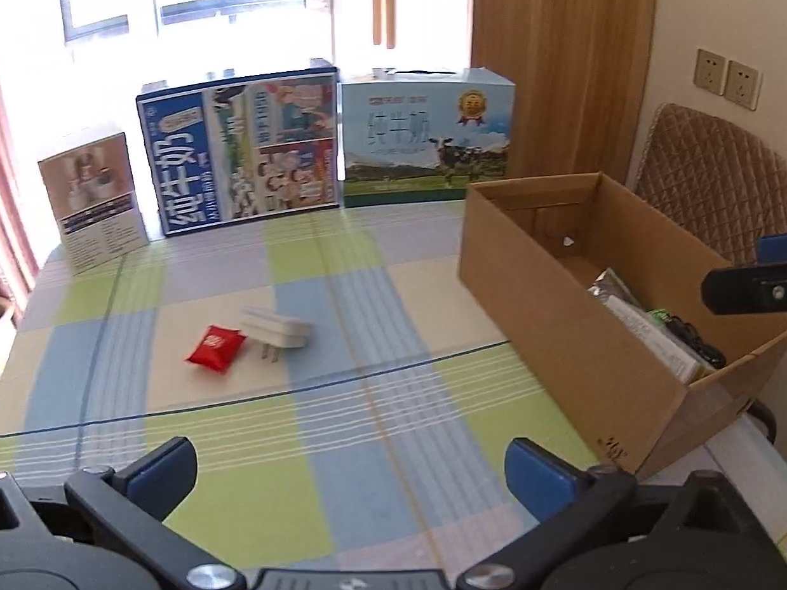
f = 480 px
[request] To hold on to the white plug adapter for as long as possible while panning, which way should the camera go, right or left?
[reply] left
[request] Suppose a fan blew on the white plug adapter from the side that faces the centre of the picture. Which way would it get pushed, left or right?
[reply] left
